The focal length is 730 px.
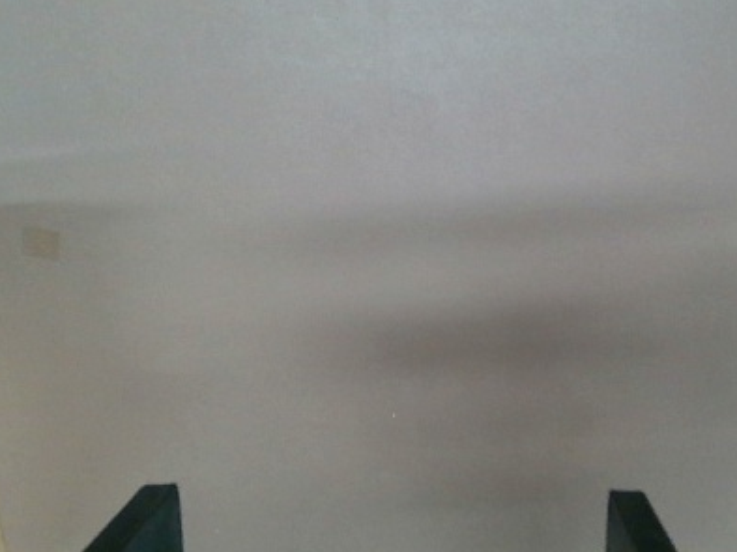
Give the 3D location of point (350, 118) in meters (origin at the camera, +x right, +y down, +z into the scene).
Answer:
(-0.012, -0.115, 0.529)

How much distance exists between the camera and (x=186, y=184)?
1.826ft

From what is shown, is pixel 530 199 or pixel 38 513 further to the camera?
pixel 38 513

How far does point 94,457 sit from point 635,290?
45.4 centimetres

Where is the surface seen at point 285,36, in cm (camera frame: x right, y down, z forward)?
(-5.9, -17.2, 52.0)

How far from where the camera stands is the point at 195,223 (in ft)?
1.847

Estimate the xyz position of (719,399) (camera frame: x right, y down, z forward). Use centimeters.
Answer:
(27.4, 9.7, 54.5)

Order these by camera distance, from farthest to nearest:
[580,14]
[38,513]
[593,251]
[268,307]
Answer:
[38,513], [268,307], [593,251], [580,14]

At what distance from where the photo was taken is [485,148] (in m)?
0.521

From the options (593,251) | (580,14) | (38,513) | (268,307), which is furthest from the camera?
(38,513)

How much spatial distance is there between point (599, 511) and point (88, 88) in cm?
51.3

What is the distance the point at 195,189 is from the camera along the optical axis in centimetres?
55.6

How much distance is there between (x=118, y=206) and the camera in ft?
1.861

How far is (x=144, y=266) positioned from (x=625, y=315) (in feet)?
1.215

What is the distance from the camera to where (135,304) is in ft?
1.919

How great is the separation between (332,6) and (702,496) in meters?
0.477

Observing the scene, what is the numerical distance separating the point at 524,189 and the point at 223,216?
227 mm

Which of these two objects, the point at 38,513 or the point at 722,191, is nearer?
the point at 722,191

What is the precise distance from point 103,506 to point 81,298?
179 millimetres

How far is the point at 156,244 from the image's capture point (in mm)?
571

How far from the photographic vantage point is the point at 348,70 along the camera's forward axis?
520 mm

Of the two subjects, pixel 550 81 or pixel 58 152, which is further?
pixel 58 152

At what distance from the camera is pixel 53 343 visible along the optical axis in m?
0.602
